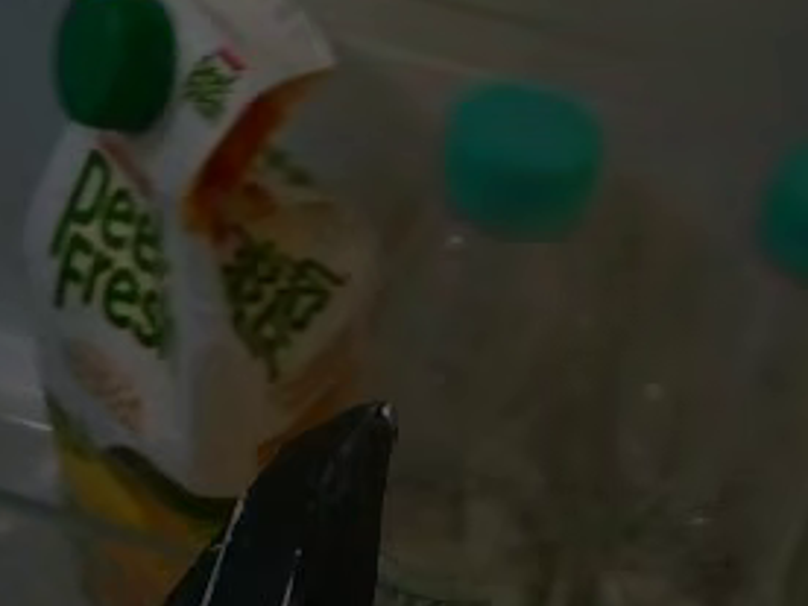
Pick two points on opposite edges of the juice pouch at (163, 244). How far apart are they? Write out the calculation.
Actual size ≈ 7.3 cm
Opposite edges: (26, 263), (354, 219)
Apparent size = √((354 - 26)² + (263 - 219)²) = 331 px
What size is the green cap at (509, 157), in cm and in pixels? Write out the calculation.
Actual size ≈ 2.6 cm
Opposite edges: (445, 145), (595, 175)
Apparent size = √((595 - 445)² + (175 - 145)²) = 153 px
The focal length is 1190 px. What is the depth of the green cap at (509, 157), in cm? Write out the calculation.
Distance = focal length × actual size / apparent size = 1190 × 2.6 / 153 = 20.2 cm
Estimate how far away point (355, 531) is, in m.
0.10
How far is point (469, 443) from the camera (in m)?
0.23
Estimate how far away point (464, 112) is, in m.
0.20
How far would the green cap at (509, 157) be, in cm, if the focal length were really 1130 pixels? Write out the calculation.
Distance = focal length × actual size / apparent size = 1130 × 2.6 / 153 = 19.2 cm
